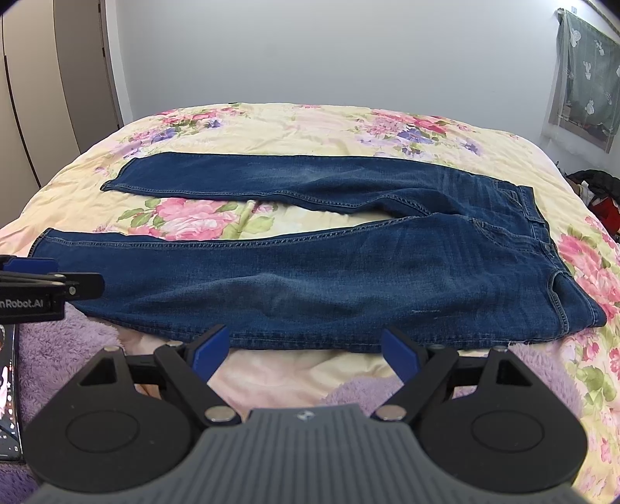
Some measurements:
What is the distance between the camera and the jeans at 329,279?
It's about 37.6cm away.

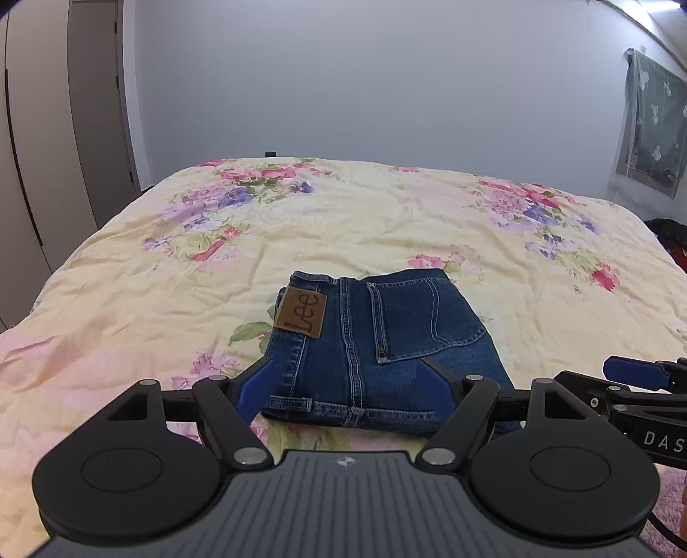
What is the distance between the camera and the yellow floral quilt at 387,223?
It's about 65.1cm away.

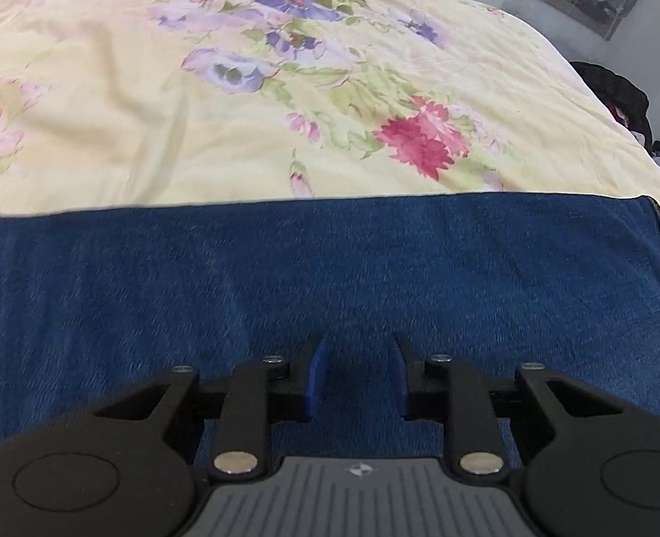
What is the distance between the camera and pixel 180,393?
It's about 8.4cm away.

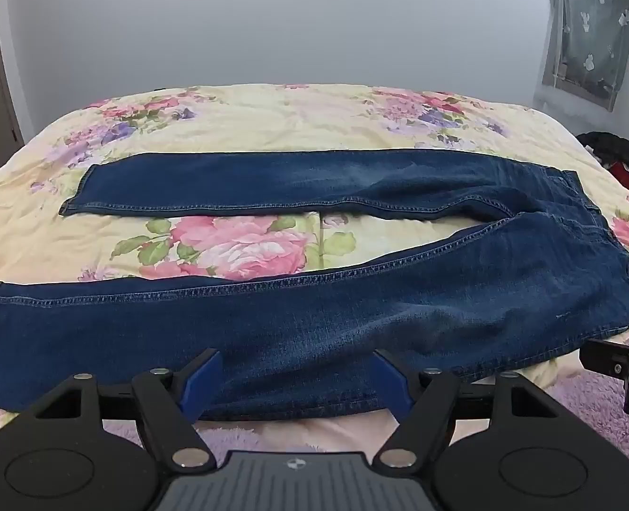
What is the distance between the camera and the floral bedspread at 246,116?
It's about 78.5cm away.

